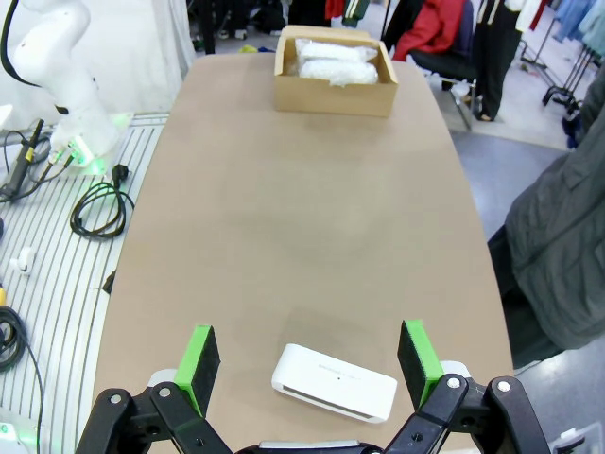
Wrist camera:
depth to the spot at (372,418) = 0.33 meters
nearest to cam (the spot at (571,312)|the spot at (527,151)) = the spot at (571,312)
the spot at (343,417) depth value = 0.38 meters
depth reading for the spot at (523,414) = 0.07 meters
camera depth of the spot at (461,218) = 0.55 meters
the spot at (551,216) range from camera = 0.52 meters
